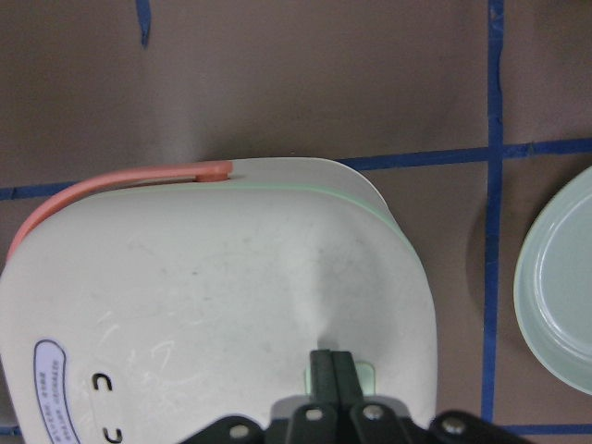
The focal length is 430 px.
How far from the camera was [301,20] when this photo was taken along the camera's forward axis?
297 mm

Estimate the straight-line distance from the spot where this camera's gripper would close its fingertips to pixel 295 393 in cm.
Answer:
1.4

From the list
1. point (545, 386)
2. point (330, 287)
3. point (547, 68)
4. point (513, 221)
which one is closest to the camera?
point (330, 287)

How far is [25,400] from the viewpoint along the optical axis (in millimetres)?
175

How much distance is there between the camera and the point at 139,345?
162 millimetres

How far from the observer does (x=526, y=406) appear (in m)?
0.36

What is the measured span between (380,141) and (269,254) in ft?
0.62

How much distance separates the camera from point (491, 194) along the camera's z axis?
315 mm

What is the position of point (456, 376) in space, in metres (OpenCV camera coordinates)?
(0.129, 0.131, 0.356)

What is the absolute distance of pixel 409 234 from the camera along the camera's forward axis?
1.078ft

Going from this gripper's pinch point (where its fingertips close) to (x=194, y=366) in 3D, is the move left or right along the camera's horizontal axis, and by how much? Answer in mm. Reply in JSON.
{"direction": "left", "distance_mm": 51}

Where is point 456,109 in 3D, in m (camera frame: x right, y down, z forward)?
(0.109, -0.077, 0.302)

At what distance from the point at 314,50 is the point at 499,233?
19.2 centimetres

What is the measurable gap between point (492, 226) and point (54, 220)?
0.936 feet

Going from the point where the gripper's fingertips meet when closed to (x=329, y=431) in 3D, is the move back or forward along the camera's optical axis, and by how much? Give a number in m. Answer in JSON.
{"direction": "back", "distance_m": 0.053}

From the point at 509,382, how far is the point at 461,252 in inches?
4.80

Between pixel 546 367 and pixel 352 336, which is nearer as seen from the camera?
pixel 352 336

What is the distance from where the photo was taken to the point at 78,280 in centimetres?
16.0

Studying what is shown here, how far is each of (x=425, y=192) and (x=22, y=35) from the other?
0.33 metres

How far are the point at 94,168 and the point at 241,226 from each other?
0.24 meters

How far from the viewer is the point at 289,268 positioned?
5.99 inches

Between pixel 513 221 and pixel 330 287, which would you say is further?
pixel 513 221

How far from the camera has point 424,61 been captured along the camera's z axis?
0.30 meters

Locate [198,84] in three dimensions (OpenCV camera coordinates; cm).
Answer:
(-7.6, -10.0, 31.6)

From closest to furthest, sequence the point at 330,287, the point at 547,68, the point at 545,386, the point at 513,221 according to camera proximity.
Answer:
the point at 330,287 → the point at 547,68 → the point at 513,221 → the point at 545,386

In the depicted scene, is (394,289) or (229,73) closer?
(394,289)

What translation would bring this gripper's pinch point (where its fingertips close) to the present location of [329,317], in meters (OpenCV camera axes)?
(-0.001, -0.024, -0.005)
